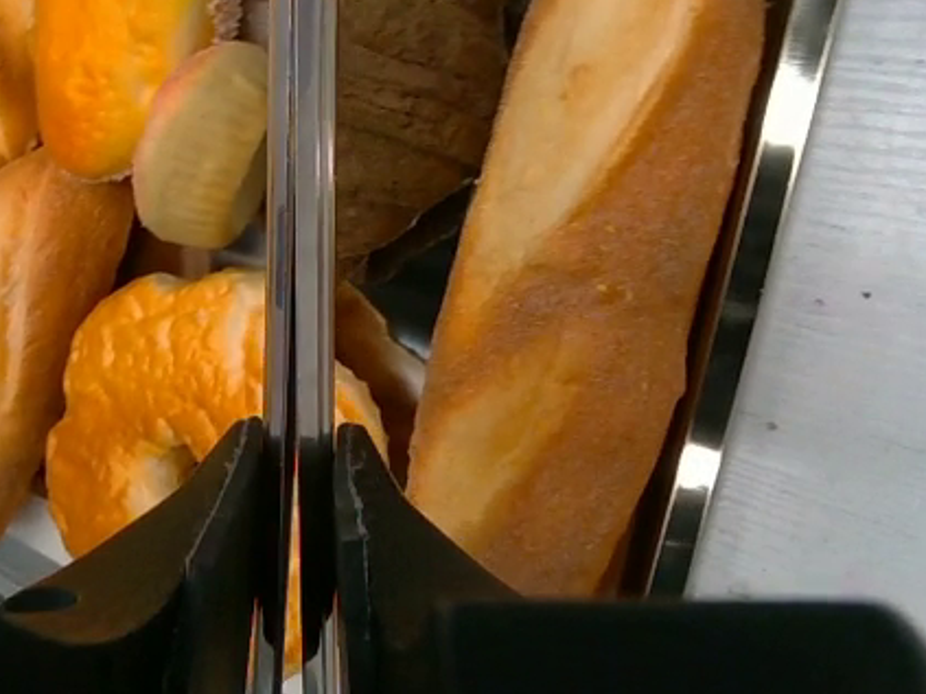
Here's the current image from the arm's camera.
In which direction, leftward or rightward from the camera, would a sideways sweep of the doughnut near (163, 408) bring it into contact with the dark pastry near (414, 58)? Rightward.
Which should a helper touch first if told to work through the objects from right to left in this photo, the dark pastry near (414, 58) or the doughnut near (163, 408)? The dark pastry.
